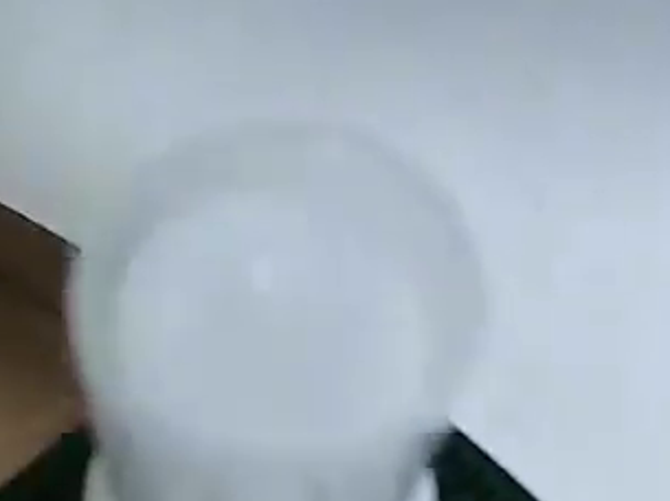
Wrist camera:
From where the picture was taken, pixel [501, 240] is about 254 mm away.
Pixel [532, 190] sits 261 mm from the camera.
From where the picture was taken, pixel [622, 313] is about 253 mm away.
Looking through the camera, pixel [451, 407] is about 236 mm away.
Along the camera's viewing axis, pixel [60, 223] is 232 mm out.
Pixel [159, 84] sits 251 mm from the camera.
